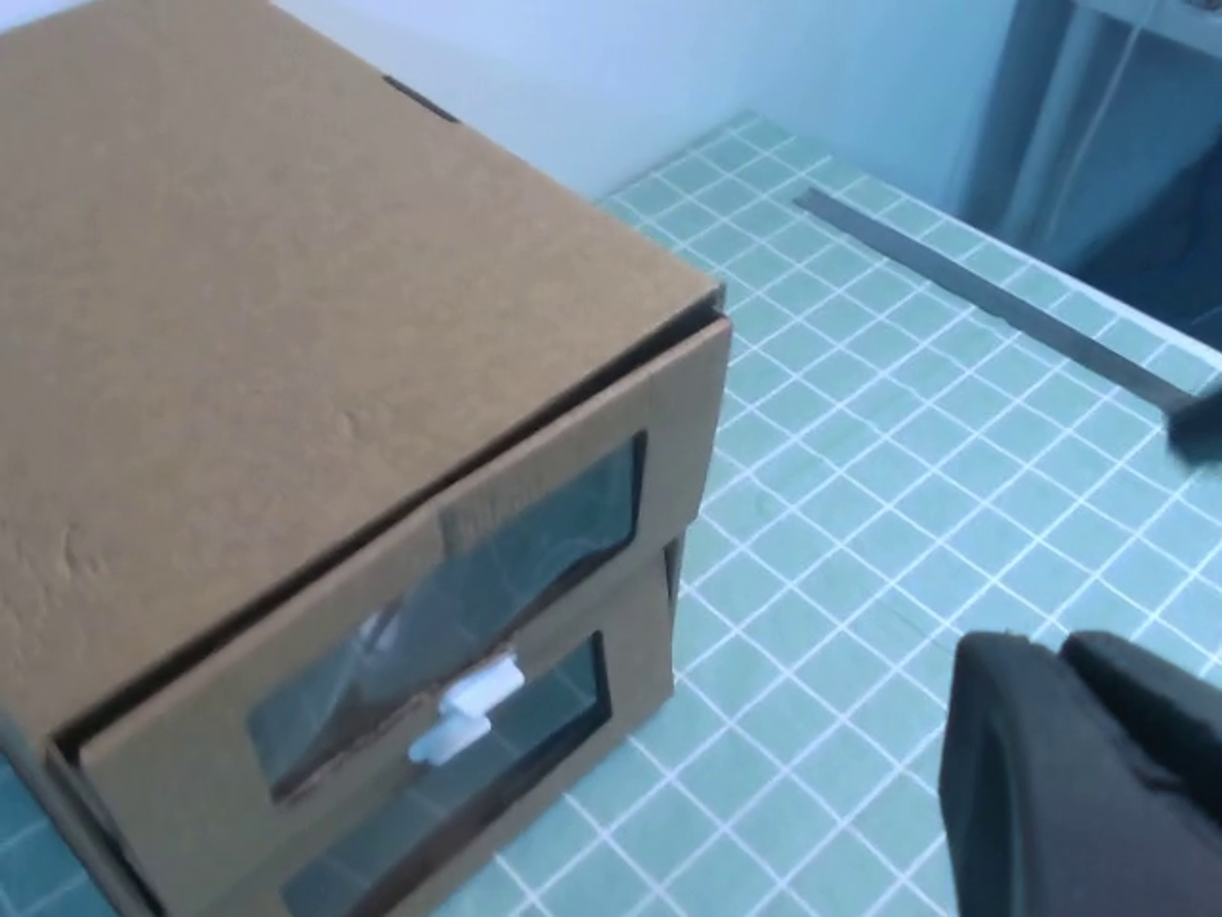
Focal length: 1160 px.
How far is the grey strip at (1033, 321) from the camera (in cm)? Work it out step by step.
True size ≈ 34.3 cm
Opposite edges: (804, 193), (1187, 408)
Apparent size = √((1187 - 804)² + (408 - 193)²) = 439 px
Depth = focal length × true size / apparent size = 1160 × 34.3 / 439 = 90.6 cm
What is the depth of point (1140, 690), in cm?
10.1
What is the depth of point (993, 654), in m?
0.109
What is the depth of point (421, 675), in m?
0.434
